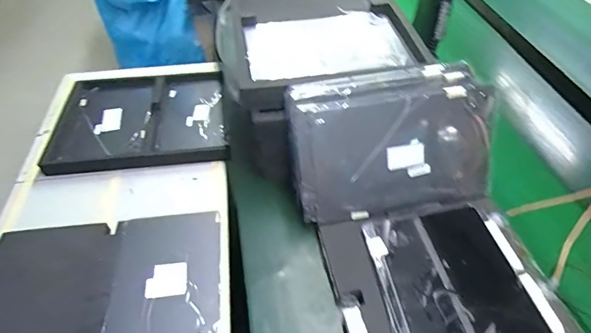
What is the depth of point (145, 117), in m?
0.901
